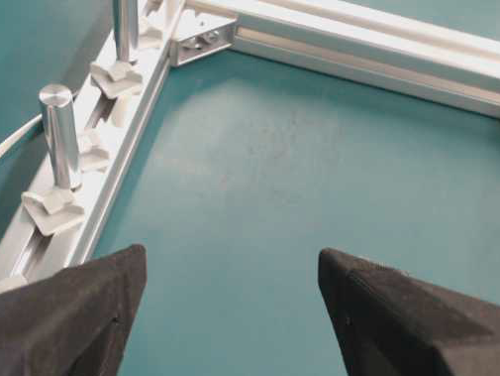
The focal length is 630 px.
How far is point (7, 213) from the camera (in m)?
0.30
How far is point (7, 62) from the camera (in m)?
0.35
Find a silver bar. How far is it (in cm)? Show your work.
Pixel: (55, 96)
Endpoints: (46, 138), (75, 135)
Size in pixels = √((75 - 46)² + (138 - 135)²) = 29 px
Real size ≈ 1.1 cm
Distance = focal length · real size / size in pixels = 630 · 1.1 / 29 = 23.9 cm
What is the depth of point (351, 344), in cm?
14.1
